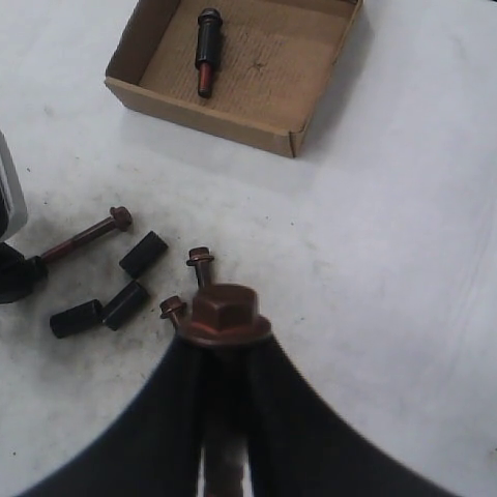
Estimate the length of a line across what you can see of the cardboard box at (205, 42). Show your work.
True span ≈ 16.1 cm
Edge pixels: (128, 20), (327, 79)
Apparent span = √((327 - 128)² + (79 - 20)²) = 208 px
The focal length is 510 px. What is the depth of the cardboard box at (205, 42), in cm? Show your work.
Depth = focal length × true span / apparent span = 510 × 16.1 / 208 = 39.5 cm
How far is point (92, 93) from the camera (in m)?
0.43
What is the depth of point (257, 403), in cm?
9.0
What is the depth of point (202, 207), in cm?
37.7
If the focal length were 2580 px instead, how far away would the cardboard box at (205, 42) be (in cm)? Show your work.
Depth = focal length × true span / apparent span = 2580 × 16.1 / 208 = 199.7 cm
